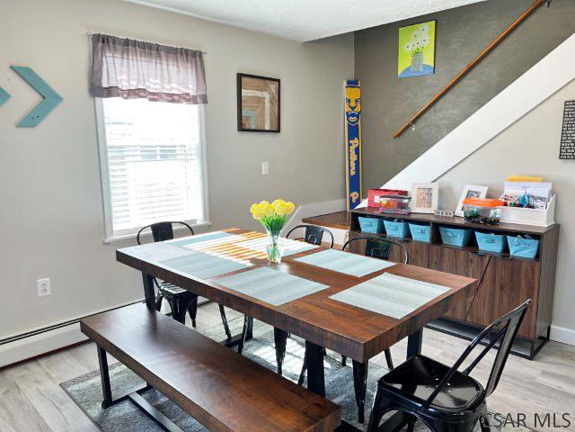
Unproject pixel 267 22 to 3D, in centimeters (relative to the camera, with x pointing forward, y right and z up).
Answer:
(373, -17, 167)

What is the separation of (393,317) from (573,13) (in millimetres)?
3555

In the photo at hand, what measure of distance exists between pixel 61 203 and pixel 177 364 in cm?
171

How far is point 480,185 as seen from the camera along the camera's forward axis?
3.27m

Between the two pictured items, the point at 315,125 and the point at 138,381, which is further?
the point at 315,125

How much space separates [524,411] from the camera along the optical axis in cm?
231

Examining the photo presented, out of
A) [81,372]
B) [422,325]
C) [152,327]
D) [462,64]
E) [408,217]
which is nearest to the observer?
[422,325]

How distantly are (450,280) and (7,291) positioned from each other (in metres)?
2.72

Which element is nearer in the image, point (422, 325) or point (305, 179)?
point (422, 325)

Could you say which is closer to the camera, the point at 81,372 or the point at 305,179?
the point at 81,372

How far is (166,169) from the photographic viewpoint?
3592 millimetres

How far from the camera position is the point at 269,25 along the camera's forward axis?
3.85 metres

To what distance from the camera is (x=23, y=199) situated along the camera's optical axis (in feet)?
9.34

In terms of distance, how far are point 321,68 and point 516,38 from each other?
6.25ft

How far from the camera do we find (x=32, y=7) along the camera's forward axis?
9.09ft

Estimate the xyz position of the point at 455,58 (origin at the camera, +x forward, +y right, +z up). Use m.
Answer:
(4.40, 1.71, 1.60)

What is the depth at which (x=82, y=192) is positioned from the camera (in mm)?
3105

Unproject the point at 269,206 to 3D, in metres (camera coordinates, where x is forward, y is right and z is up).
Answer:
(2.23, -0.09, 0.05)

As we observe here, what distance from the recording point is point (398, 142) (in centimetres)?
500

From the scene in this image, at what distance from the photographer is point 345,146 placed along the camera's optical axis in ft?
17.0

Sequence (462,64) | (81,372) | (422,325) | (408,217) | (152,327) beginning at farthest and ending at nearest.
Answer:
1. (462,64)
2. (408,217)
3. (81,372)
4. (152,327)
5. (422,325)

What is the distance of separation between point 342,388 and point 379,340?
1228 mm

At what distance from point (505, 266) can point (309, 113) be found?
8.67 ft
